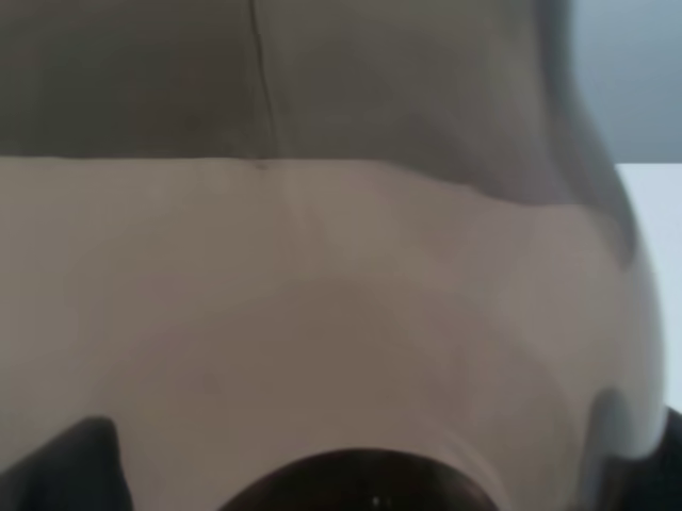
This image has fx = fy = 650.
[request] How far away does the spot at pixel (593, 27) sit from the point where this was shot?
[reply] ~14.5 inches
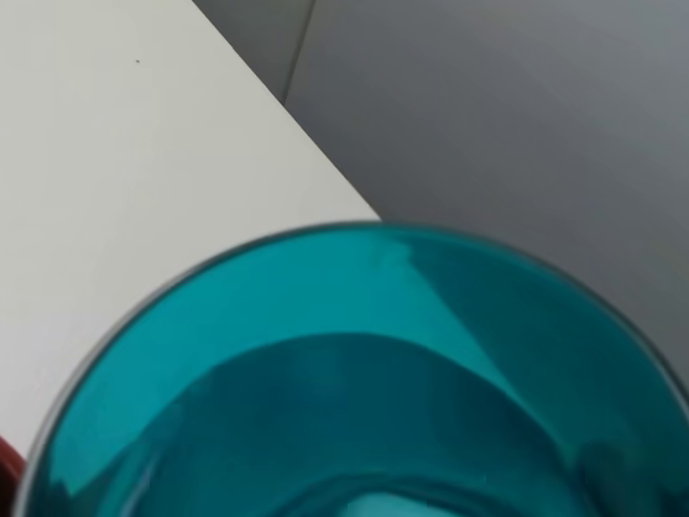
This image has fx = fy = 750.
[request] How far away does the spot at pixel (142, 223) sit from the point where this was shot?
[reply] ~11.6 inches
